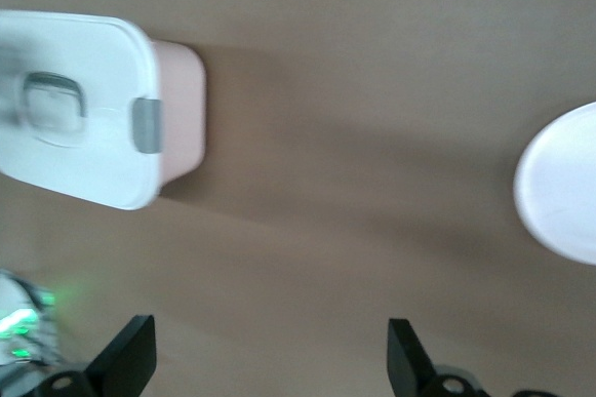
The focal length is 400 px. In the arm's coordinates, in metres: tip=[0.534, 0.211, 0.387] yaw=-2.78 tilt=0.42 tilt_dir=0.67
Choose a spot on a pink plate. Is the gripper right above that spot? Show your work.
Pink plate: pixel (575, 187)
Going straight down, the gripper lands at: (408, 161)
Gap right in the picture ≈ 0.187 m
Gap up in the picture ≈ -0.017 m
Picture right, in the arm's axes = (cos(yaw), sin(yaw)) = (cos(-2.78), sin(-2.78)) = (-0.935, -0.354)
Picture up, in the arm's axes = (-sin(yaw), cos(yaw)) = (0.354, -0.935)
Move = gap right · picture right + gap up · picture up = 0.187 · (-0.935, -0.354) + (-0.017) · (0.354, -0.935) = (-0.181, -0.050) m
Target = tip + move = (0.534, 0.211) + (-0.181, -0.050) = (0.353, 0.161) m
Distance to move = √((-0.181)² + (-0.050)²) = 0.188 m
Lined up (within 0.02 m)? 0.188 ≥ 0.02, so no
